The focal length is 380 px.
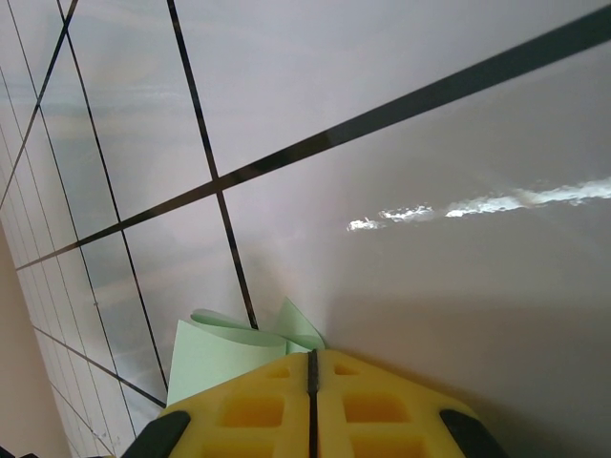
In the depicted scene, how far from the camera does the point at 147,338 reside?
7.81 inches

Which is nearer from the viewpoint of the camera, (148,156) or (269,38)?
(269,38)

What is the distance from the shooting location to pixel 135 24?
12.9 cm

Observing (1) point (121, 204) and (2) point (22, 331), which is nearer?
(1) point (121, 204)

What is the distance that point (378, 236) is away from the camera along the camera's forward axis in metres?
0.076

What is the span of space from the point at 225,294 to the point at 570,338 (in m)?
0.097

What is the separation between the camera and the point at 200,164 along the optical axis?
11.9cm

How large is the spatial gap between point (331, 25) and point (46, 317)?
1.850 feet

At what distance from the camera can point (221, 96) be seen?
103 millimetres

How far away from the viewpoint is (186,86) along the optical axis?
11.5 centimetres

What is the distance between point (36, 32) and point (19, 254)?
44.0 cm

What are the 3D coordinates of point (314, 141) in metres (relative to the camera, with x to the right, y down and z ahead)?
(0.002, -0.020, 0.083)

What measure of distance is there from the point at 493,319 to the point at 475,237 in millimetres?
14

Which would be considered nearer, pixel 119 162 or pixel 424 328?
pixel 424 328

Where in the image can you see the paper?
(215, 357)

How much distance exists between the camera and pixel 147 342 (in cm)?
20.0

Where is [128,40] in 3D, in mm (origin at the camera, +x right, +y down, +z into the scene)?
(-64, -70, 136)

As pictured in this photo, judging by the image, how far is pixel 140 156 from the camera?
0.496ft
